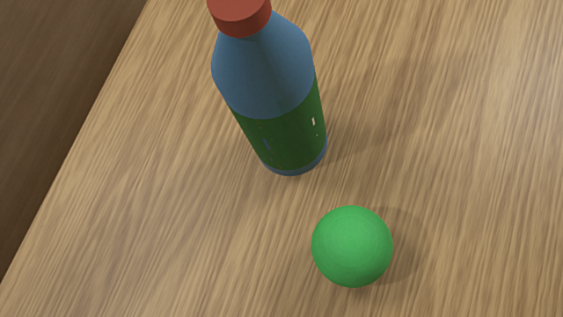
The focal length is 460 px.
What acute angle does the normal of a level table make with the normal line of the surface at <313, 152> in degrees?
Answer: 90 degrees
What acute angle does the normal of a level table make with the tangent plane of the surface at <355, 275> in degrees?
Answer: 37 degrees
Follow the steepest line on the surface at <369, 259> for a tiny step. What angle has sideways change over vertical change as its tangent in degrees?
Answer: 52 degrees
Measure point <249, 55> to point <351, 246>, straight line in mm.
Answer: 137 millimeters
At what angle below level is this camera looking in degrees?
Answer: 67 degrees
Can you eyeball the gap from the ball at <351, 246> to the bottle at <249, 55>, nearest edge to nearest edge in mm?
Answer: 46 millimeters
